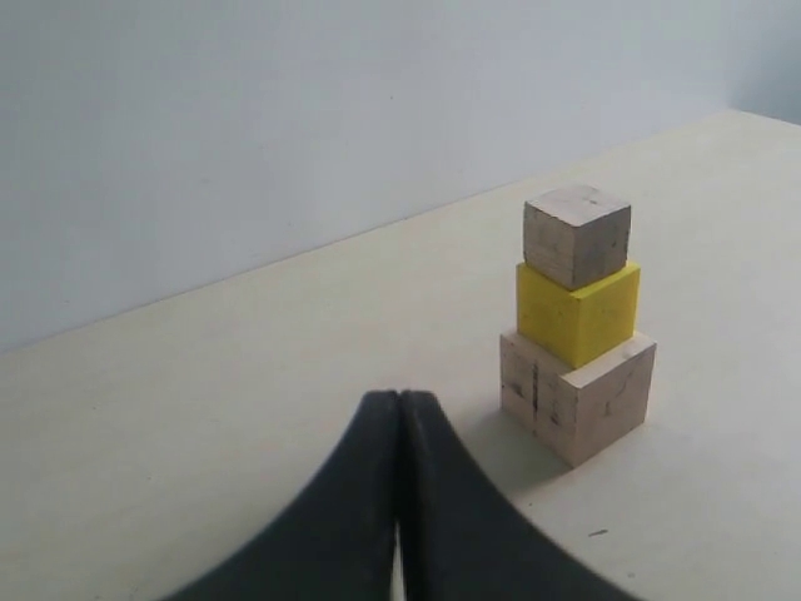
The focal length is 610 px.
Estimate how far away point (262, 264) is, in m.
0.751
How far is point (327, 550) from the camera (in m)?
0.067
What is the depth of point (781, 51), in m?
1.048
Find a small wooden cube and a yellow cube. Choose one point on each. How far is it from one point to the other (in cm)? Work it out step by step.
Small wooden cube: pixel (577, 226), depth ≈ 38.2 cm
Yellow cube: pixel (580, 324), depth ≈ 41.2 cm
Offset across the image ≈ 6.5 cm
Depth offset = 41.2 - 38.2 = 3.0 cm
Total distance = √(offset across the image² + depth offset²) = √(6.5² + 3.0²) = 7.2 cm
